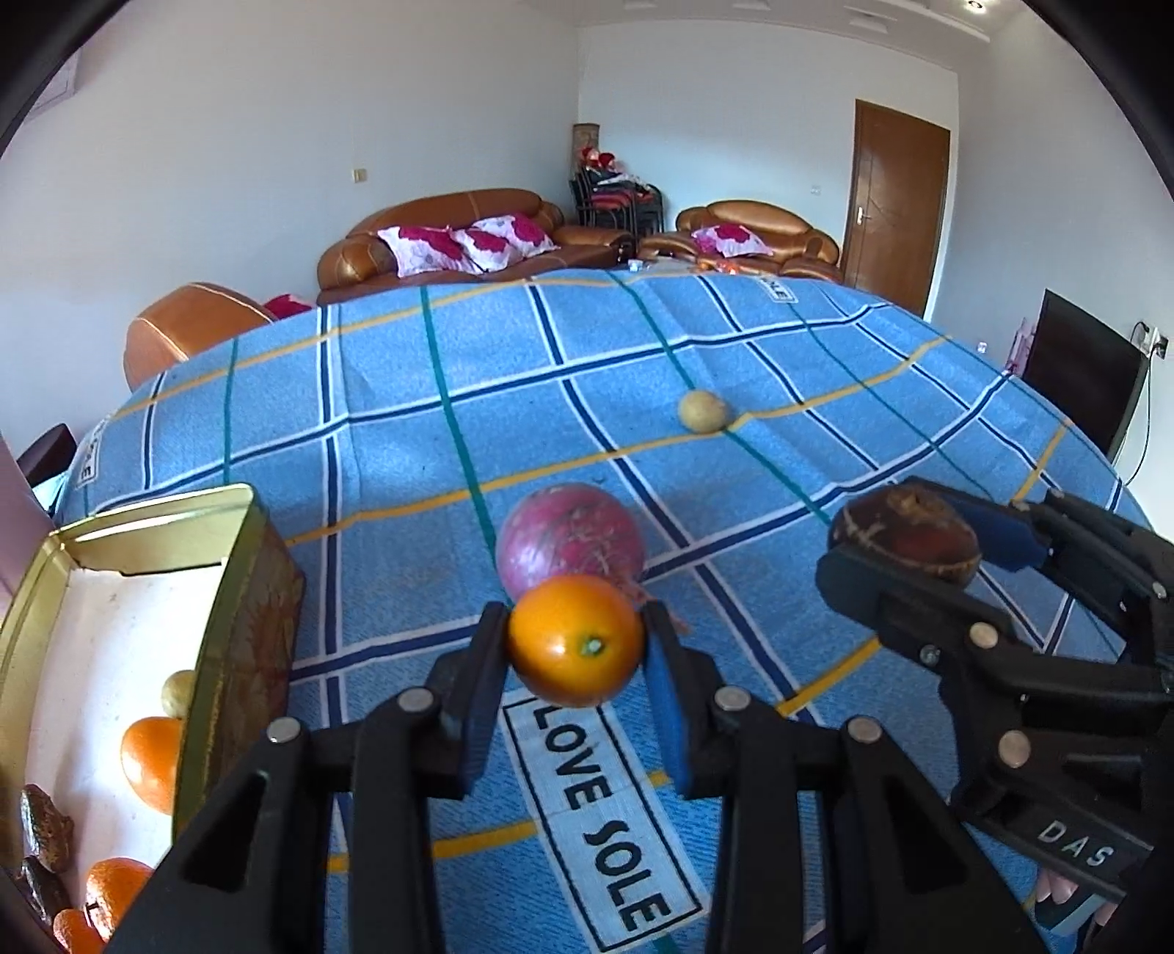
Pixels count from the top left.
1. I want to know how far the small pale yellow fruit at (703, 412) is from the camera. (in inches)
Approximately 10.1 in.
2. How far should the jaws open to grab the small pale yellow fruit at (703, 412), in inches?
The small pale yellow fruit at (703, 412): about 1.2 in.
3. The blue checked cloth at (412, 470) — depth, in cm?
Around 23.1 cm.
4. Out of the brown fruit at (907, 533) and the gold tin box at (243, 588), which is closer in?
The brown fruit, I think.
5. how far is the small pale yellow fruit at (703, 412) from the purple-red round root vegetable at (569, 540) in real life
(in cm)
Approximately 15.6 cm.
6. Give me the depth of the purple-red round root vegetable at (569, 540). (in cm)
Its depth is about 13.8 cm.
